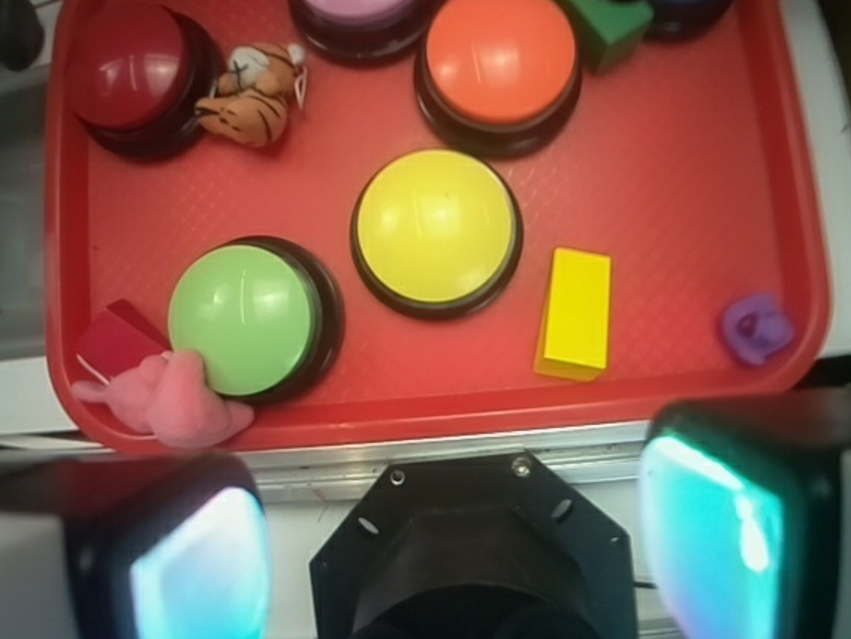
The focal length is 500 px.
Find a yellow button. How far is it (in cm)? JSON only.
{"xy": [435, 231], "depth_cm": 22.6}
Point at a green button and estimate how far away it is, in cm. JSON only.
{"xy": [246, 309], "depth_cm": 22.5}
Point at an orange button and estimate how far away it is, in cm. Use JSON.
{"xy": [501, 50], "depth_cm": 22.9}
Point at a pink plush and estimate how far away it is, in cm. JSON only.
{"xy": [163, 398], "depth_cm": 21.5}
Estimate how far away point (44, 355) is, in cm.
26.3
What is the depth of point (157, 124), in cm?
24.6
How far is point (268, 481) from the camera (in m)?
0.25
